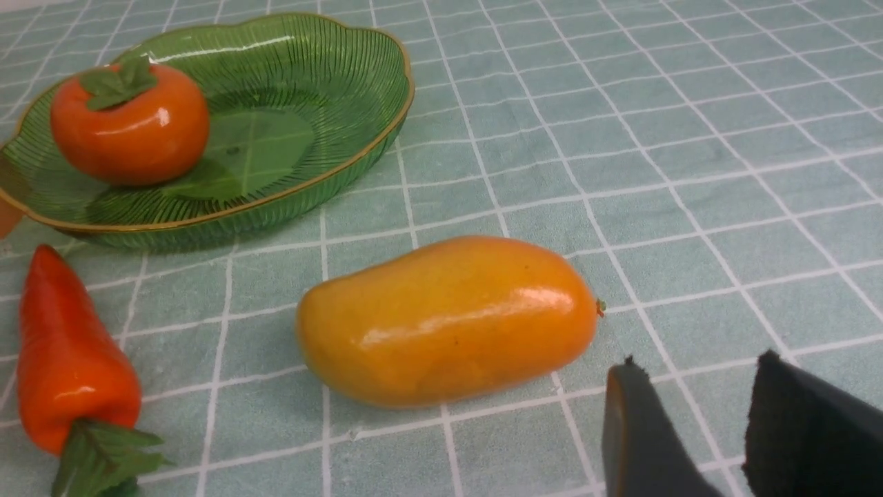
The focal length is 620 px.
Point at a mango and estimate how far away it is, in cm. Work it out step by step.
Pixel: (430, 330)
Opposite edges: (306, 365), (584, 281)
Span in pixels = √((584 - 306)² + (365 - 281)²) = 290 px
Actual span ≈ 11.2 cm
Distance = focal length · actual span / span in pixels = 620 · 11.2 / 290 = 23.9 cm
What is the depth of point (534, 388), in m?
0.255
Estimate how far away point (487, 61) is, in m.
0.479
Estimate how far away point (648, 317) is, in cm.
27.7
